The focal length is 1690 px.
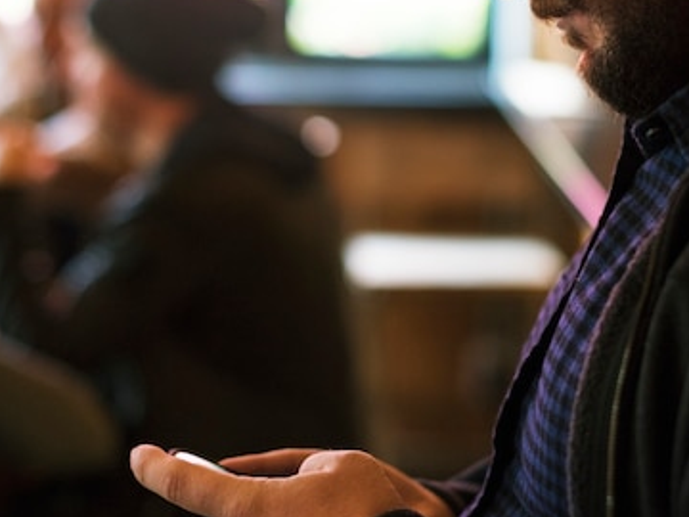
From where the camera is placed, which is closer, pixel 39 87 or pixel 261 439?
pixel 261 439

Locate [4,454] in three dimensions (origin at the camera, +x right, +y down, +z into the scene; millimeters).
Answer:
(-502, 290, 2473)

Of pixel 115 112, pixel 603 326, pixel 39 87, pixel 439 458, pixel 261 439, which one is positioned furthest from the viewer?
pixel 439 458

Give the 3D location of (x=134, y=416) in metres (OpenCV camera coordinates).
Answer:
(-0.35, 0.26, 2.80)

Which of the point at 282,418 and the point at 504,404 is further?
the point at 282,418

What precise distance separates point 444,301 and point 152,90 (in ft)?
9.52

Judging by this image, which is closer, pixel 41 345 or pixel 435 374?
pixel 41 345

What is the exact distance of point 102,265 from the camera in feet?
9.46

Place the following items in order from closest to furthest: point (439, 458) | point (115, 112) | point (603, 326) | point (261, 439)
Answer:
point (603, 326)
point (261, 439)
point (115, 112)
point (439, 458)

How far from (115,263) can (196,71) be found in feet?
1.33

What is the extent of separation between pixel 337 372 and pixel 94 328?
420mm

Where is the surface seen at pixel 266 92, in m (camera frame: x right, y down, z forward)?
(-0.28, -0.60, 6.15)

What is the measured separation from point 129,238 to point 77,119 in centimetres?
87

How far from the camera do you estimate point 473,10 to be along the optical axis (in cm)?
624

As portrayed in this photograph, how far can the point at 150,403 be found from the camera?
2770 millimetres

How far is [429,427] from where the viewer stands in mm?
5957

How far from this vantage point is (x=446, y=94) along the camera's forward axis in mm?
6073

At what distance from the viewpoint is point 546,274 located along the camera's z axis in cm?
552

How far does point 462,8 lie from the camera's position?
20.5ft

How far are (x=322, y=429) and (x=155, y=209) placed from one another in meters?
0.46

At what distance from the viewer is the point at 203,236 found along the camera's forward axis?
2817 mm

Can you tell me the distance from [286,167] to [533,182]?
315 cm

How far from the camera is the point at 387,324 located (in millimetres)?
5864
